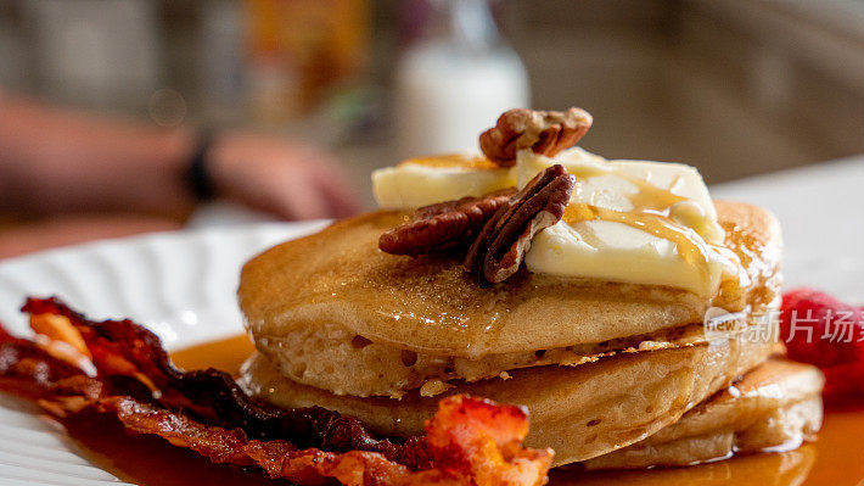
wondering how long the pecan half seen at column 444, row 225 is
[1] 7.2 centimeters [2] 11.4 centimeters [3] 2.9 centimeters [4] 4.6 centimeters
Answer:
[3] 2.9 centimeters
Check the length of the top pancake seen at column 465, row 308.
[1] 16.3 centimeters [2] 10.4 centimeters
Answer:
[2] 10.4 centimeters
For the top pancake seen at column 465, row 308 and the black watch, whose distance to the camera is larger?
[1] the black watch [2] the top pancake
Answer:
[1] the black watch
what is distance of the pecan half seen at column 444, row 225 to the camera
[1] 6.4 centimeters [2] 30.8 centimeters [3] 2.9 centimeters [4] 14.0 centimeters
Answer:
[2] 30.8 centimeters
